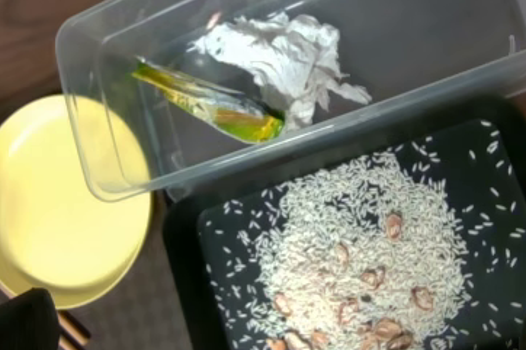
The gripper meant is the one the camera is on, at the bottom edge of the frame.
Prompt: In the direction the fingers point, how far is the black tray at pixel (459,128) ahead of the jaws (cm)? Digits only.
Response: 25.5

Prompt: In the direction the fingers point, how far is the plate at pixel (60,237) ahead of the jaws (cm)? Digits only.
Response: 28.6

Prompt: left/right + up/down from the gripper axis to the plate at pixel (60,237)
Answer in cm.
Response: left 20.5 and down 17.0

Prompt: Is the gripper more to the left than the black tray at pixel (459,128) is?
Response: yes

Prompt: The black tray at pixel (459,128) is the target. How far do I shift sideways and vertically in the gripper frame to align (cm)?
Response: right 12.8 and down 5.1

